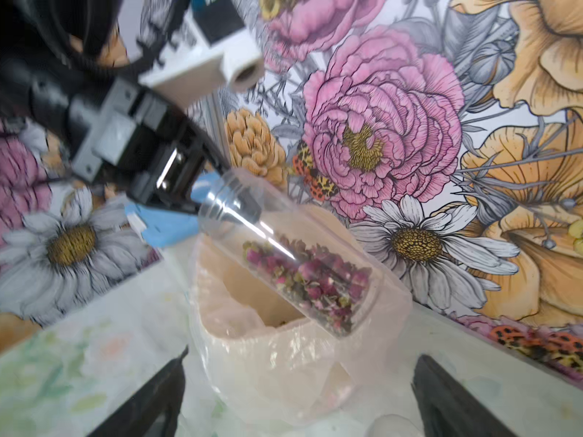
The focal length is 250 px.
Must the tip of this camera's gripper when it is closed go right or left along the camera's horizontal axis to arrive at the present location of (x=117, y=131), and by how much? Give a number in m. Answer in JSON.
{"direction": "left", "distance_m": 0.106}

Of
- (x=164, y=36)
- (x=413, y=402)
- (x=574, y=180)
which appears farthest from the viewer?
(x=413, y=402)

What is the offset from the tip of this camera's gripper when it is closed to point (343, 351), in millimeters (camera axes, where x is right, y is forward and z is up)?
(44, 126, -60)

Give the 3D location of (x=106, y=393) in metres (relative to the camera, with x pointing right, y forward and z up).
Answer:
(-0.334, 0.439, -0.294)

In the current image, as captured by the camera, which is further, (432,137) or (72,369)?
(72,369)

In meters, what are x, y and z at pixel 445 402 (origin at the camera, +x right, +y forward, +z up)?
(0.047, 0.071, -0.052)

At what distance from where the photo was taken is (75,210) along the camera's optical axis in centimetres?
58.2

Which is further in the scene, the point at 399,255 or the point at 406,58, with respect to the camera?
the point at 399,255

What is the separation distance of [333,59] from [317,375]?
503 mm

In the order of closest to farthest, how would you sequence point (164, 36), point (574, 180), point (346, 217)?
1. point (164, 36)
2. point (574, 180)
3. point (346, 217)

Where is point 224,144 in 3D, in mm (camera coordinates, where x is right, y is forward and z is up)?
(-220, 822, 226)

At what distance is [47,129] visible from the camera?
0.570ft

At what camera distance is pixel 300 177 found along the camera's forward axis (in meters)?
0.678

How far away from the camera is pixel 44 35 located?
15.7cm

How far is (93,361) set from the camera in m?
0.488

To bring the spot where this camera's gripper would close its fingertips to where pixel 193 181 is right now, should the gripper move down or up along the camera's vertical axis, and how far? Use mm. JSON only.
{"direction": "up", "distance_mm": 80}

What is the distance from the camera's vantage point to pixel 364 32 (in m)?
0.432

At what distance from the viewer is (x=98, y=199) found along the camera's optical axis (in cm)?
60.9

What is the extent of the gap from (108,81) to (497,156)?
1.609 ft

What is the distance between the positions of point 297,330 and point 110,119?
0.200 m

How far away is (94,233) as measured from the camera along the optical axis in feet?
2.040

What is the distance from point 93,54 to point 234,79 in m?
0.094

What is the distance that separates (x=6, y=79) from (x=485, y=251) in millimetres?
624

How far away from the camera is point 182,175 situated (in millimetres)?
180

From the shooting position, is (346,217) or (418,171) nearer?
(418,171)

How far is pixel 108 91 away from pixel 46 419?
0.553 m

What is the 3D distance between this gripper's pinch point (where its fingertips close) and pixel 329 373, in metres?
0.163
